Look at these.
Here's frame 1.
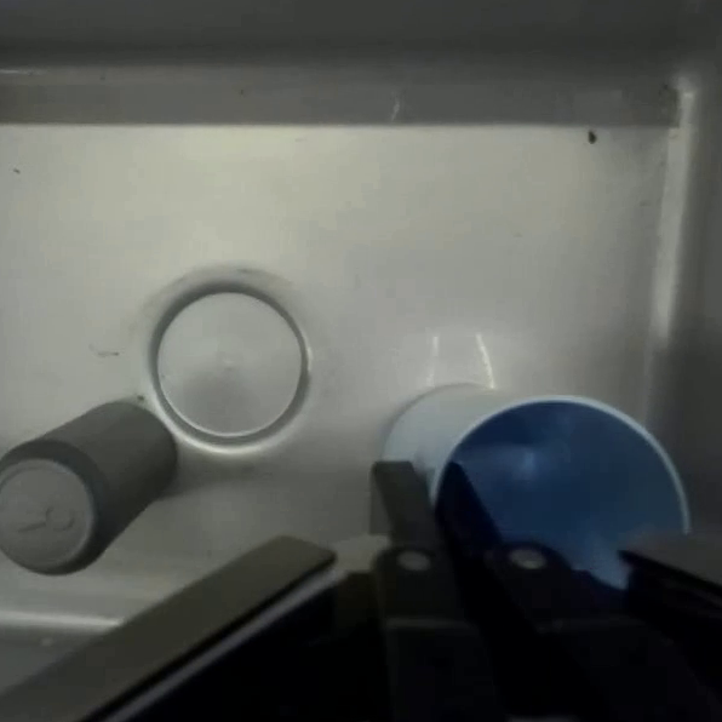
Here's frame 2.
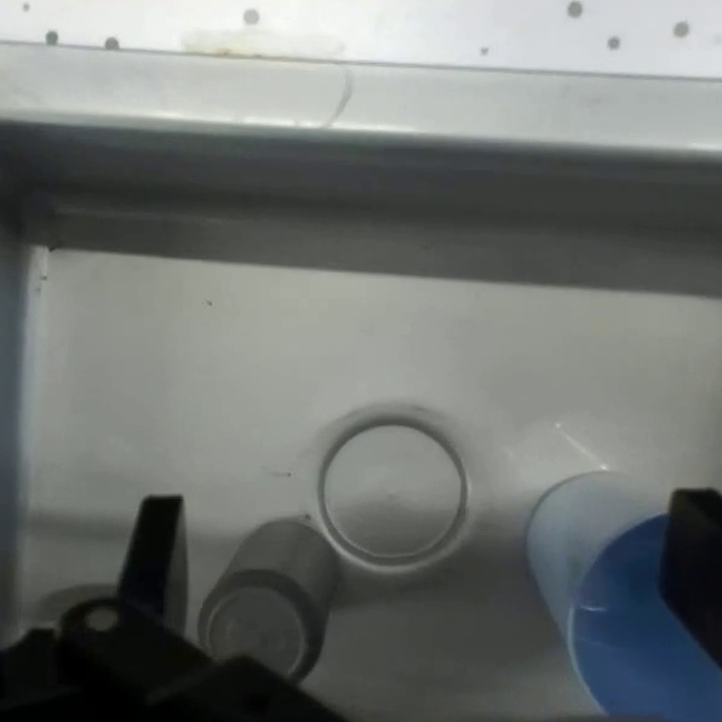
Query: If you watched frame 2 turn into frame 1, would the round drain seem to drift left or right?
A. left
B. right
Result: A
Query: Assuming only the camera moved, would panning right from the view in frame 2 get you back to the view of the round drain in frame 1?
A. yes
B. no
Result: A
